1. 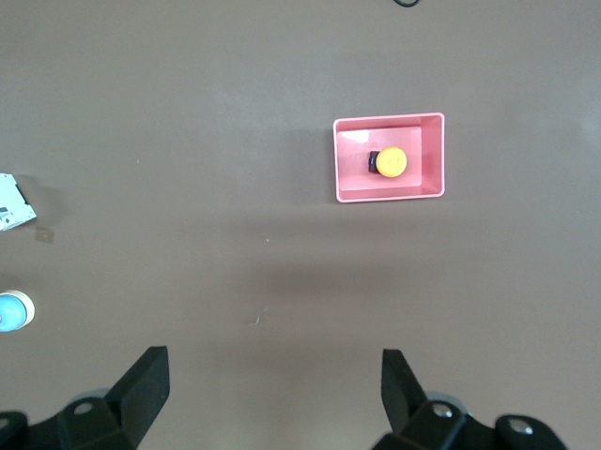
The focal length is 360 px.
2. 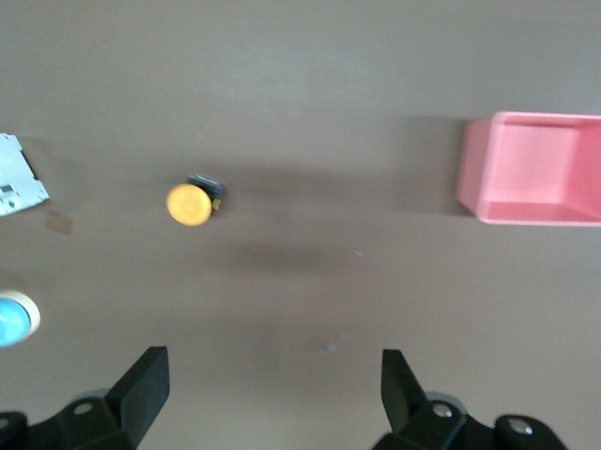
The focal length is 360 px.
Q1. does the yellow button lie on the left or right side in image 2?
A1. Left

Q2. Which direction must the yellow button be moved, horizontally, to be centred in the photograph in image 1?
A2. Left

